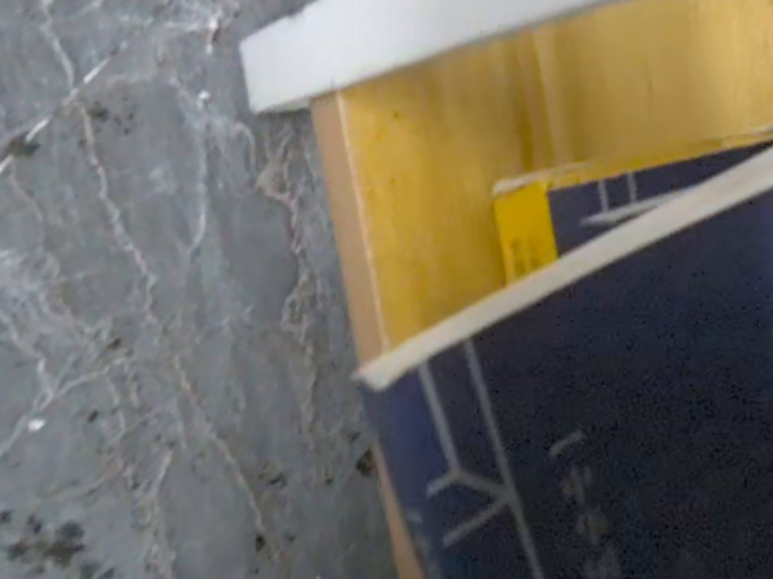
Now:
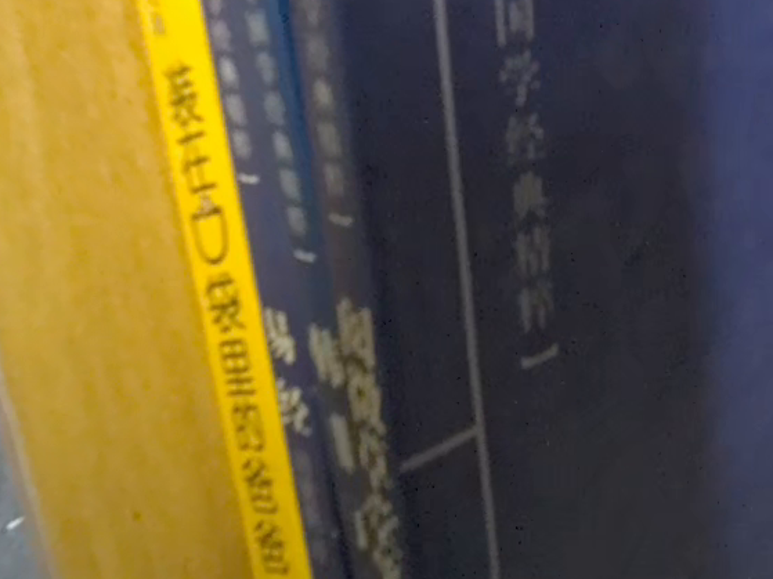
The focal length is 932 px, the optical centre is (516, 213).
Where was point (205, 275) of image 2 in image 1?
out of view
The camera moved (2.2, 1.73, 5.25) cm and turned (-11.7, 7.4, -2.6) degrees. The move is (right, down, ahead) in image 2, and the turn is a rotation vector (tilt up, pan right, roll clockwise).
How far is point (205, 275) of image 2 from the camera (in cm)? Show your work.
In image 1: out of view, so can't triangulate
Estimated depth: about 10.7 cm
